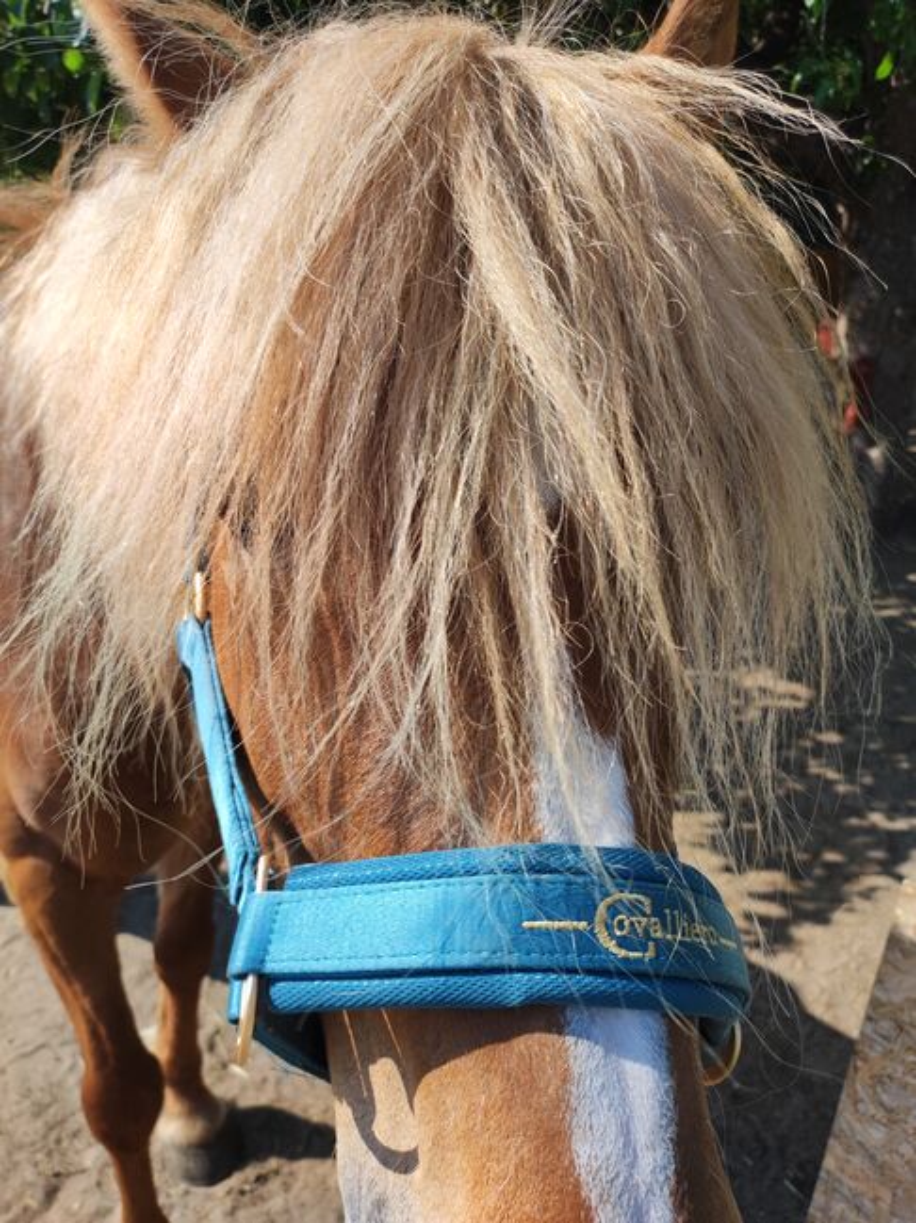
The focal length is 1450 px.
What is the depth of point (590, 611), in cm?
47.1
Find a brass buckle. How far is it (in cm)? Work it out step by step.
Position in the image: (249, 988)
Edges: (242, 1065), (264, 854)
Apparent size = sqrt((264 - 242)^2 + (1065 - 854)^2) = 212 px
Real size ≈ 7.0 cm
Depth = focal length * real size / apparent size = 1450 * 7.0 / 212 = 47.9 cm
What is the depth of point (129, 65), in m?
0.551
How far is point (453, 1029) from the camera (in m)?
0.444
